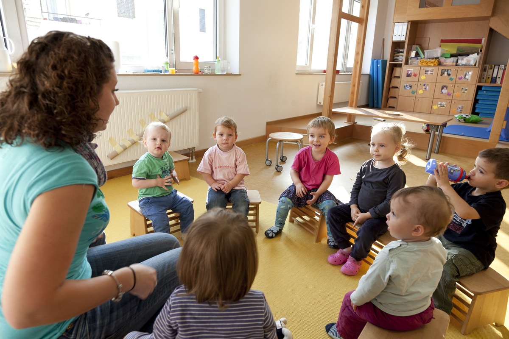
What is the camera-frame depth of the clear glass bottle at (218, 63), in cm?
387.3
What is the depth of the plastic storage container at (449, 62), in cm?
598.4
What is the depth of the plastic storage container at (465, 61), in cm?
581.6
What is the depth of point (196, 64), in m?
3.607
